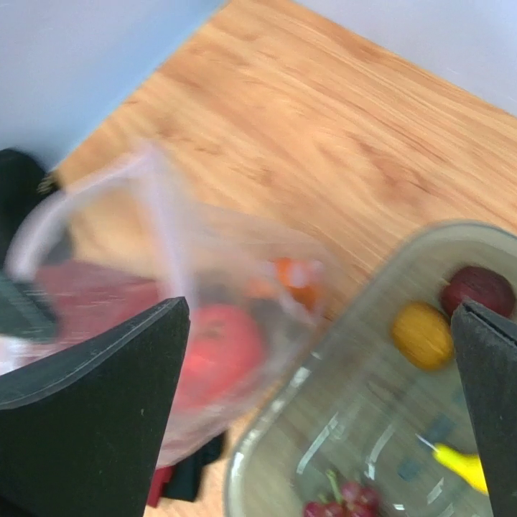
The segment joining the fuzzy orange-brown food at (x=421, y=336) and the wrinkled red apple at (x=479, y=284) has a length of seven centimetres.
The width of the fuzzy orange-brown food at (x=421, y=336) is seven centimetres.
